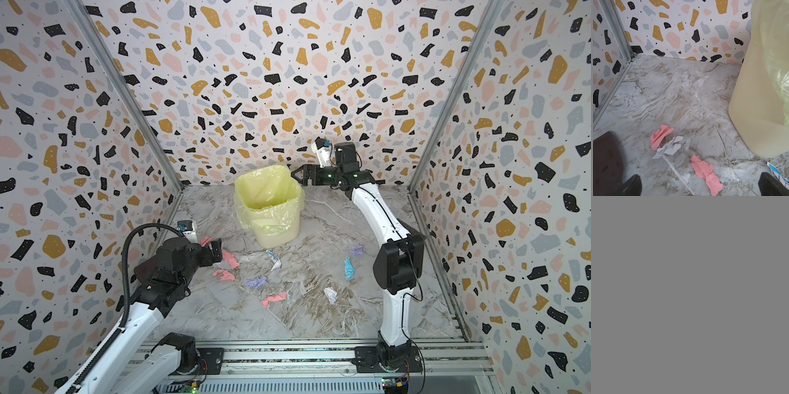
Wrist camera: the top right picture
[INFO] left or right from the gripper to the bin near x=762, y=111: Right.
[INFO] TCP approach offset of the bin near x=762, y=111: 13.5 cm.
